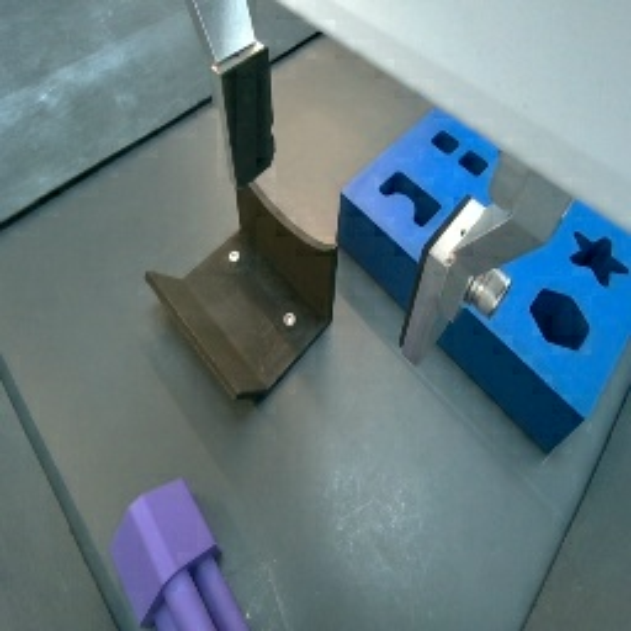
(1) How much distance separates the camera from the point at (368, 439) (centimetres)? Roughly is fine. Format: JSON
Solution: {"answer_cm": 30}
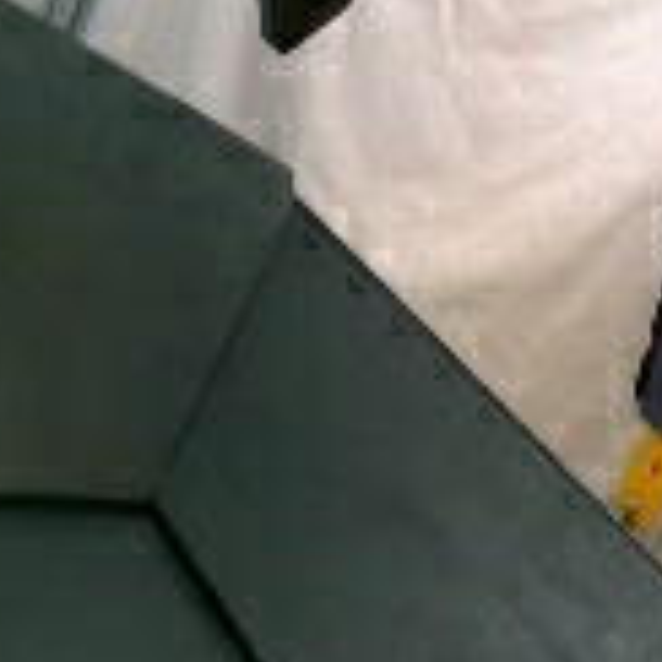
(2) How much distance separates the camera from the point at (198, 610) (centimetres)? Roughly is fine. Format: JSON
Solution: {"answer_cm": 49}
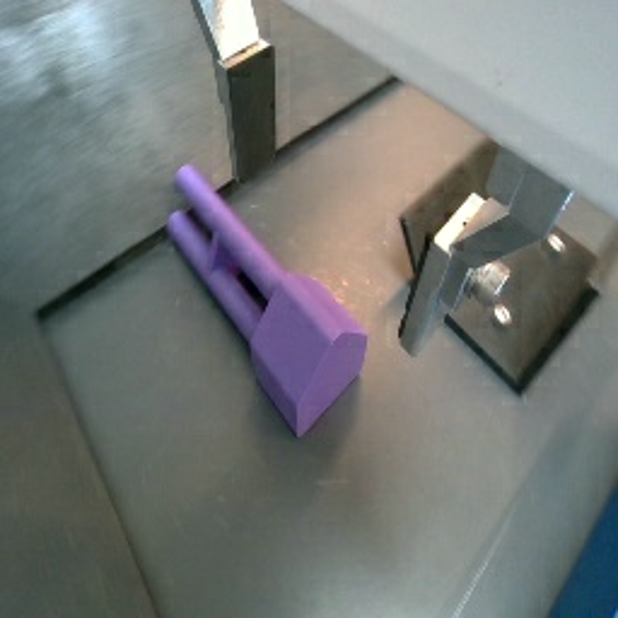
(3) How much distance separates the camera from the point at (56, 392) (centimetres)? Roughly is fine. Format: JSON
Solution: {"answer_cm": 20}
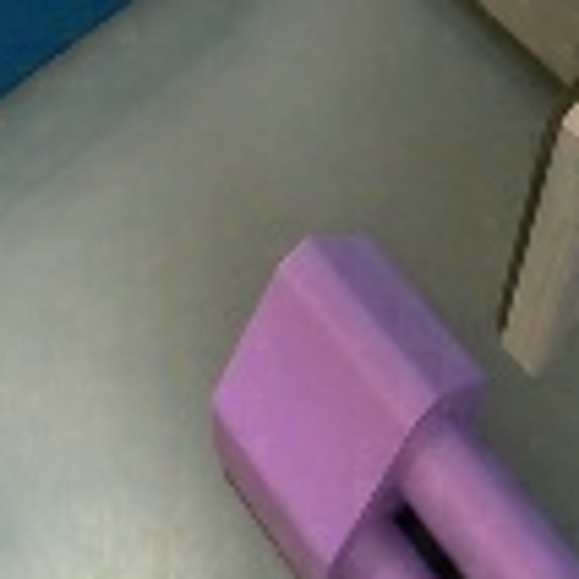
(4) How much distance separates the camera from the point at (24, 259) (centimetres)? Roughly is fine. Format: JSON
Solution: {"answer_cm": 25}
